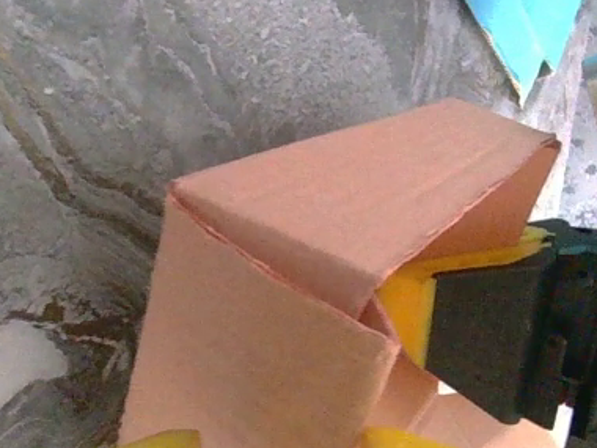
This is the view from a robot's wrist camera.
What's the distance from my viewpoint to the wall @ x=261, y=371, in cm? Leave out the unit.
10
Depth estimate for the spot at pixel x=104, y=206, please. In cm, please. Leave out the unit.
13
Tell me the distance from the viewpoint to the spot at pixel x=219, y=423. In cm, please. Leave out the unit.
10
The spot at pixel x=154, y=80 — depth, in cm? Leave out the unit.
13
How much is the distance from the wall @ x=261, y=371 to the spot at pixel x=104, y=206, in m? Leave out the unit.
0.06
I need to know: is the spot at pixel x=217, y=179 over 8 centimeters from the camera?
Yes.
